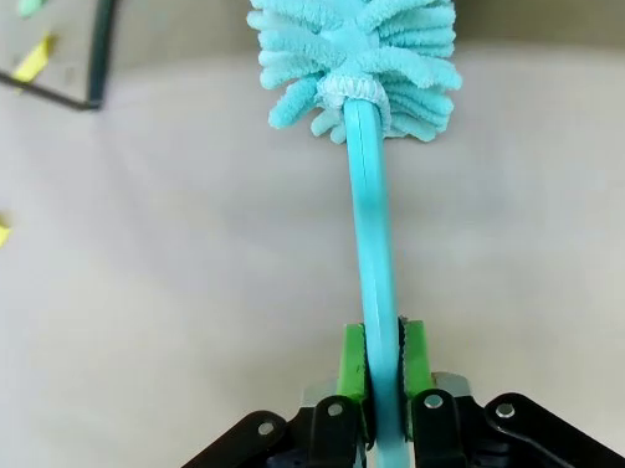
- Compute the depth of the point at (153, 186) in camera coordinates.
- Approx. 22.1 cm.
- does the point at (68, 312) sit further than 9.6 cm away from the lens
Answer yes or no.
- Yes.
- Of the two, the teal fluffy duster at pixel (353, 24) and the point at (126, 435), which one is farther back?
- The point at (126, 435).
- How far does the camera sit from the point at (165, 253)?
- Approx. 22.0 cm.
- What's the distance to the point at (165, 205) from the camera position?
- Approx. 22.0 cm.
